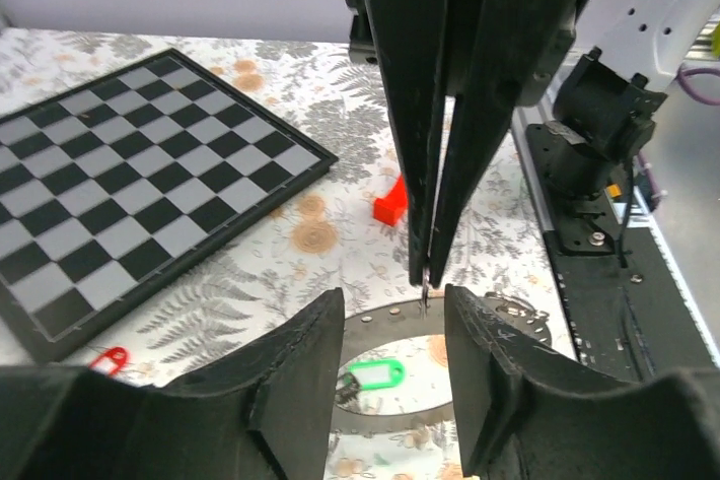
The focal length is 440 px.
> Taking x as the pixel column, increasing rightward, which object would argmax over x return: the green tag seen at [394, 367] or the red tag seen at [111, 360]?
The green tag
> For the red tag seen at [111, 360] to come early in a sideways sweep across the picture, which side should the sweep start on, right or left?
Left
